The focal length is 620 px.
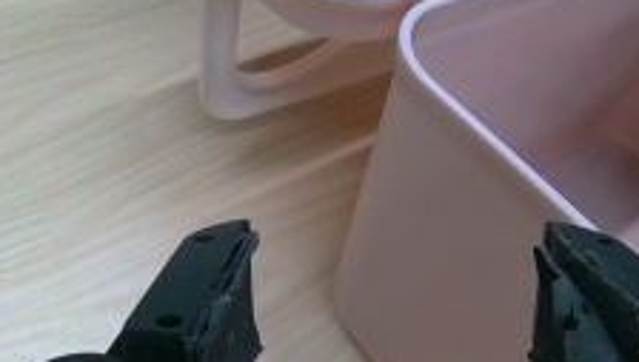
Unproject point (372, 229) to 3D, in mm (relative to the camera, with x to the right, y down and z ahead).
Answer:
(17, 15, 194)

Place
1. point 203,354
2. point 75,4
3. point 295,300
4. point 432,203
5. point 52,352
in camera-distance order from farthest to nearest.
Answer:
point 75,4 > point 295,300 > point 52,352 > point 432,203 > point 203,354

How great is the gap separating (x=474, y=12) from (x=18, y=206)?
192mm

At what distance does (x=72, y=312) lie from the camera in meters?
0.228

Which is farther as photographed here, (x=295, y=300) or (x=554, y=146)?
(x=554, y=146)

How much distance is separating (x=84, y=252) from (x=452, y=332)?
150 millimetres

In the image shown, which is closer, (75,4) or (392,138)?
(392,138)

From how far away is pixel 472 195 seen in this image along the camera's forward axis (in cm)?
14.9

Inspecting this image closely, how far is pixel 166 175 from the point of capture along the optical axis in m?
0.278

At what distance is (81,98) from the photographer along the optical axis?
0.301 metres

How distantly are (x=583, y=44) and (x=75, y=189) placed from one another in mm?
216

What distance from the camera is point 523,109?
10.05 inches

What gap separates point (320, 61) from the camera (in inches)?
11.74

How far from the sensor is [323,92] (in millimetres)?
312

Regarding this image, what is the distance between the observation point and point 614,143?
13.18 inches

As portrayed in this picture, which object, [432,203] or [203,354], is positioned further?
[432,203]

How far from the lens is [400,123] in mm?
162

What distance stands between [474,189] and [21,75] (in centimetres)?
24.4

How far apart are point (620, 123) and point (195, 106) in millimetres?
221

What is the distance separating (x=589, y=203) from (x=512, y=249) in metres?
0.185

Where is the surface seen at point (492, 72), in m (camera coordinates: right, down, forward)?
(0.060, -0.037, 0.214)

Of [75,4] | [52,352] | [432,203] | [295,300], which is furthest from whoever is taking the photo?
[75,4]

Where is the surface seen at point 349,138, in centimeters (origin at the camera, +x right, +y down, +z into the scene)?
(1.5, -2.1, 31.2)
